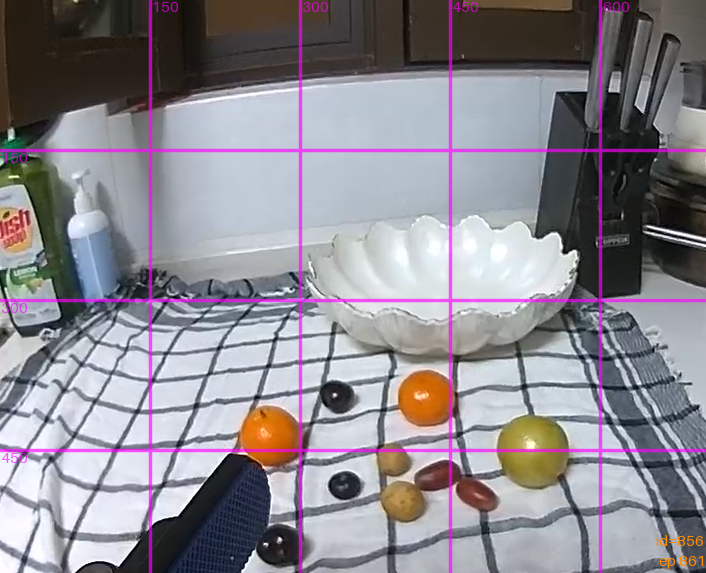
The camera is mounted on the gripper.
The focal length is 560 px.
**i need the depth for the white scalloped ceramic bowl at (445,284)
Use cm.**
Approximately 66.4cm

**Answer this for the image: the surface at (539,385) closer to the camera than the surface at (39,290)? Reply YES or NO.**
YES

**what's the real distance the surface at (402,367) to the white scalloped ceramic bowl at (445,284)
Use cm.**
Approximately 17.8cm

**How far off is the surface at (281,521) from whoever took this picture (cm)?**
Approximately 35.2cm

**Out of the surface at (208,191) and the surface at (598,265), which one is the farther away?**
The surface at (208,191)

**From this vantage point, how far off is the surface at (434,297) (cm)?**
Approximately 64.4cm

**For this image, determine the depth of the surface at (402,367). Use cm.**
Approximately 51.7cm

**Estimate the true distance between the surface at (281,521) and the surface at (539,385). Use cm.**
Approximately 24.6cm

